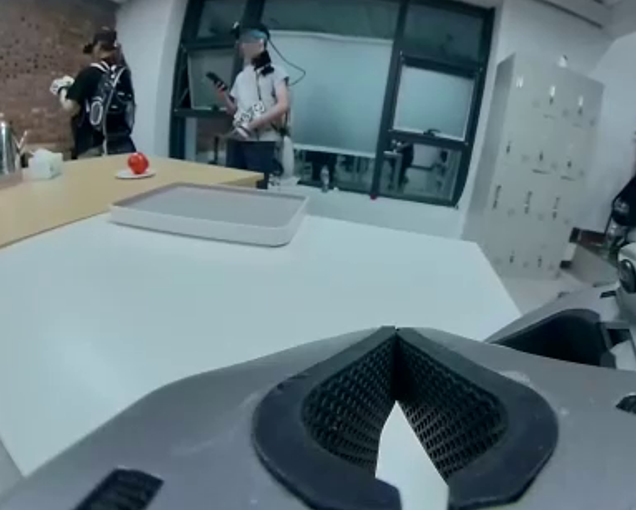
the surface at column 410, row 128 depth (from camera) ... 7 feet
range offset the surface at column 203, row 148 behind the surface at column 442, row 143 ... 3 feet
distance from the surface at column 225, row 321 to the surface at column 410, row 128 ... 8 feet
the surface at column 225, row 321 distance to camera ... 1 foot
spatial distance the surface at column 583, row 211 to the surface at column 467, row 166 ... 5 feet
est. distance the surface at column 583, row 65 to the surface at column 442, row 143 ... 6 feet
